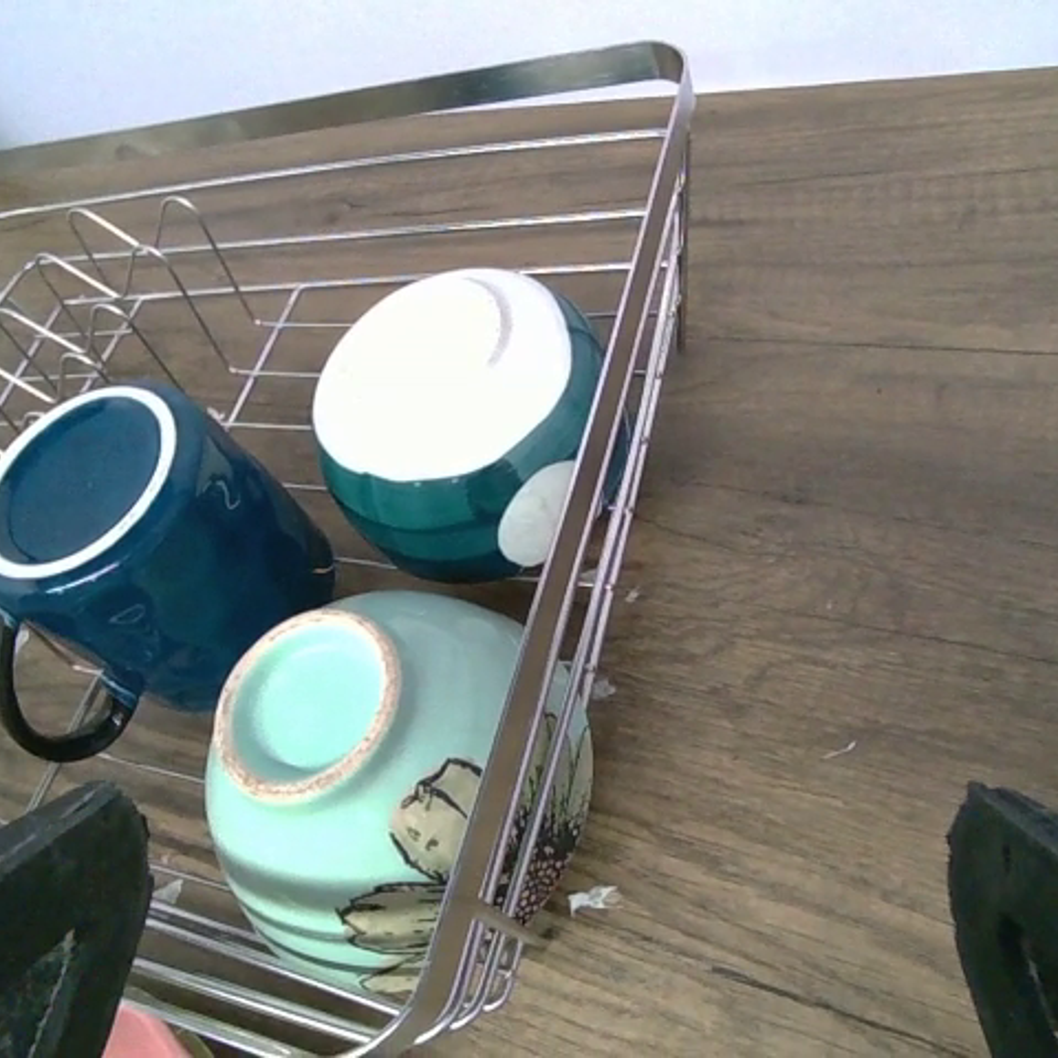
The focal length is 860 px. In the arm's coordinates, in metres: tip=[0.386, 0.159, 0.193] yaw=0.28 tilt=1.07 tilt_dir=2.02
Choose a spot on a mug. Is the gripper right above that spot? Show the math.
Mug: at (133, 538)
Spot straight below the gripper: (738, 1010)
Offset right in the picture ≈ -0.142 m
Offset up in the picture ≈ 0.111 m
Picture right, in the arm's axes = (cos(yaw), sin(yaw)) = (cos(0.28), sin(0.28)) = (0.961, 0.276)
Picture up, in the arm's axes = (-sin(yaw), cos(yaw)) = (-0.276, 0.961)
Move = offset right × picture right + offset up × picture up = -0.142 × (0.961, 0.276) + 0.111 × (-0.276, 0.961) = (-0.167, 0.067) m
New position = tip + move = (0.386, 0.159) + (-0.167, 0.067) = (0.219, 0.226) m
Length of the move = √((-0.167)² + 0.067²) = 0.180 m
Lined up (within 0.02 m)? 0.180 ≥ 0.02, so no
